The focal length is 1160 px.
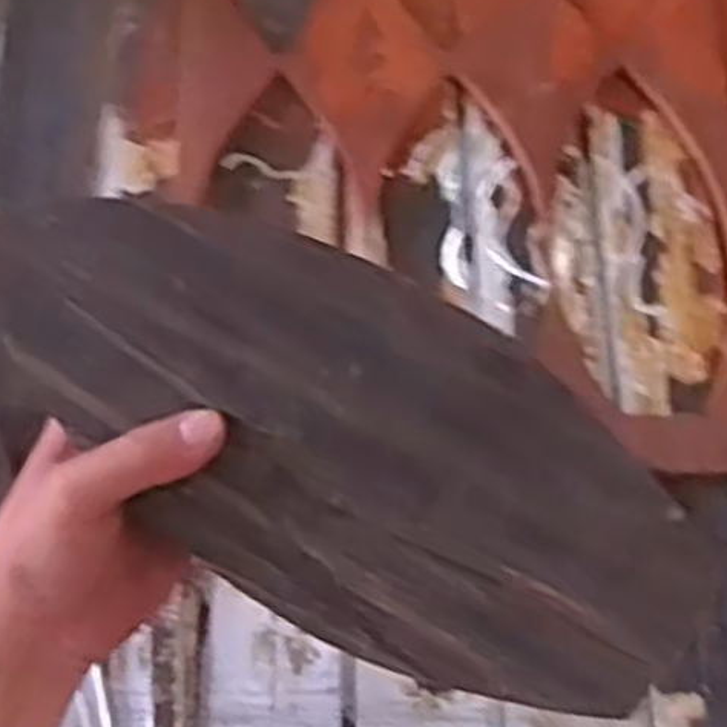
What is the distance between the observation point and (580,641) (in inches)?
15.41

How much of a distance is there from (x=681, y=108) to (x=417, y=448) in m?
0.668

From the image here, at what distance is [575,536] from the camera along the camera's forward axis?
1.300 ft

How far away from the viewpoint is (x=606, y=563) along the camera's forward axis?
39.3 centimetres

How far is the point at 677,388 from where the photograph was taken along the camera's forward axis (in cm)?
88.1

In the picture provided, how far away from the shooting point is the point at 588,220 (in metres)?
0.948

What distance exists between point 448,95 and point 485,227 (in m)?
0.127

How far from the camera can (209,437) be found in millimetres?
402

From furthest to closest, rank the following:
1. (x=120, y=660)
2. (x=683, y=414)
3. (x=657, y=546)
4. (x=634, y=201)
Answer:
(x=634, y=201)
(x=683, y=414)
(x=120, y=660)
(x=657, y=546)

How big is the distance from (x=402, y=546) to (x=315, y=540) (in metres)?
0.031

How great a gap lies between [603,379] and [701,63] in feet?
0.990

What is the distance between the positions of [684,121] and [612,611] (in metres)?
0.671

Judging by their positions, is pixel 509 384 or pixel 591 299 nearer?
pixel 509 384

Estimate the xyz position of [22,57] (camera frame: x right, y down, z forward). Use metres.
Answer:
(-0.295, -0.264, 1.013)

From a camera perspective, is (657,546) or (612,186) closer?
(657,546)

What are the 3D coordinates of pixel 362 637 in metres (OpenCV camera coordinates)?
(0.000, 0.097, 0.408)

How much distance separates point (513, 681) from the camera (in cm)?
39.6

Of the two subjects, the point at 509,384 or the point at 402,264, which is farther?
the point at 402,264

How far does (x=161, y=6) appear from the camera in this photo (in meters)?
1.026

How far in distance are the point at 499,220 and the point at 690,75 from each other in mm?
210

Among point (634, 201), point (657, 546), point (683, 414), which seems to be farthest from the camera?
point (634, 201)

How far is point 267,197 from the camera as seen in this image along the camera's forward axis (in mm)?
956

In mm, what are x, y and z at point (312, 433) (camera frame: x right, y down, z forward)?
(-18, 25, 406)
